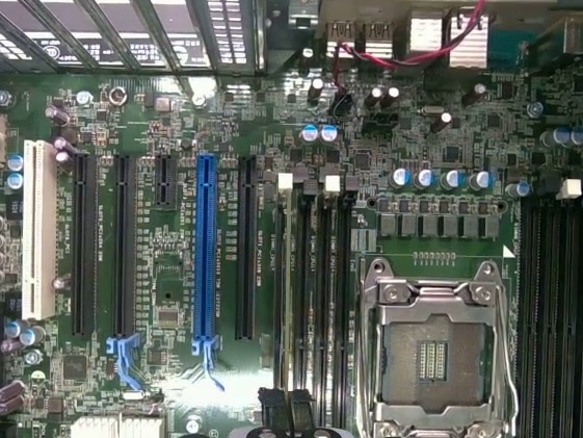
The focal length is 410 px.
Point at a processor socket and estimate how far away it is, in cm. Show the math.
Pixel: (438, 383)
Edge pixels: (357, 357), (509, 361)
Span in pixels = √((509 − 357)² + (361 − 357)²) = 152 px
Physical span ≈ 7.7 cm
Depth = focal length × physical span ÷ span in pixels = 410 × 7.7 ÷ 152 = 20.8 cm
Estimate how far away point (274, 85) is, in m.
0.208
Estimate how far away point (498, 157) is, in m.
0.208
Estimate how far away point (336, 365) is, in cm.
20.8
